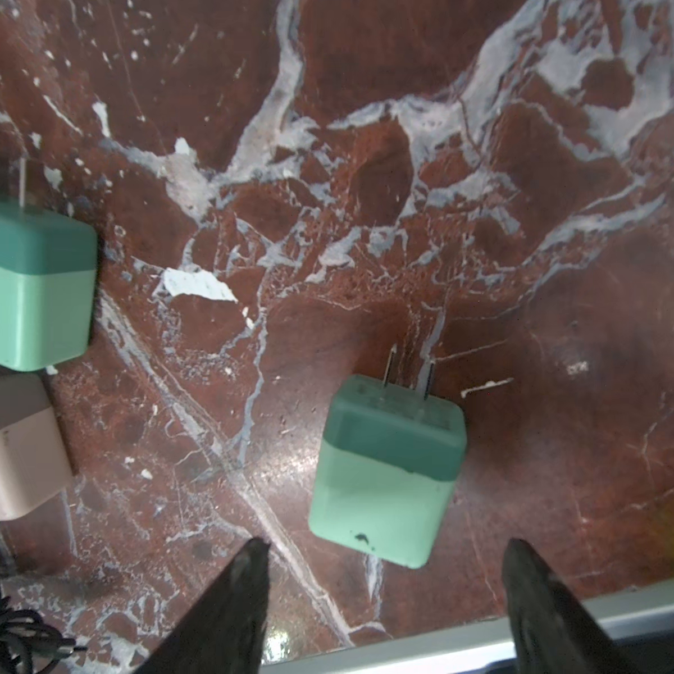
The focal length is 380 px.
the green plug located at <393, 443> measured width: 4.0 cm
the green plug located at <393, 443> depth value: 10.9 cm
